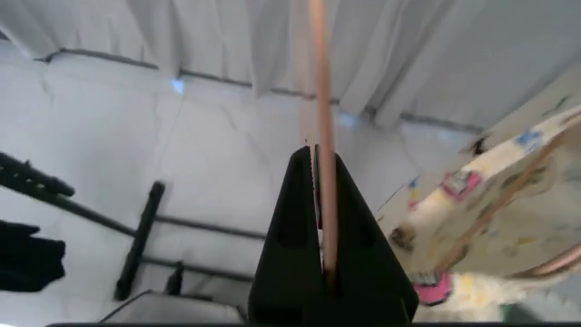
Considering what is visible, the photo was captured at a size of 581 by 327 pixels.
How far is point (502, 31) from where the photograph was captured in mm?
856

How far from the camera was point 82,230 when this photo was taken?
3.362 feet

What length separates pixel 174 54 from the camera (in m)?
1.164

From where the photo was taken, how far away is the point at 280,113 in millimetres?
1250

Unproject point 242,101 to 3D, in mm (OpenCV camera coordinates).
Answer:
(-192, -268, 1257)

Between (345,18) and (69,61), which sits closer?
(345,18)

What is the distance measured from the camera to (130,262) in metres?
0.963

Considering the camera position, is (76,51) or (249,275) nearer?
(249,275)

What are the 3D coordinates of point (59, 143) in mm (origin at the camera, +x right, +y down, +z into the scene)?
(-886, -82, 1132)

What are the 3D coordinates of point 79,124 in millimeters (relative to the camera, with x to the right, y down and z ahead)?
(-831, -157, 1165)

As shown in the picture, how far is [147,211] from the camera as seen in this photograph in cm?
103.5

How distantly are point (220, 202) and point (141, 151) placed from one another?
1.236 feet

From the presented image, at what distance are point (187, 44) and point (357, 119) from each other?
2.483 feet

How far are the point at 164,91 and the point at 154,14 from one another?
0.314m

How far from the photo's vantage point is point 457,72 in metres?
1.028

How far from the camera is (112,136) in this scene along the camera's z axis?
115.8 cm

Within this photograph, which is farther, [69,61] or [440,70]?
[69,61]

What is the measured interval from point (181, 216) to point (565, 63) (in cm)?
136.4

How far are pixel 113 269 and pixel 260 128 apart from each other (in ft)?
2.401

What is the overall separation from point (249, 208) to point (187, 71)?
2.136 ft

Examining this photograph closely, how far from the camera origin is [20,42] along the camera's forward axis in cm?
114.6
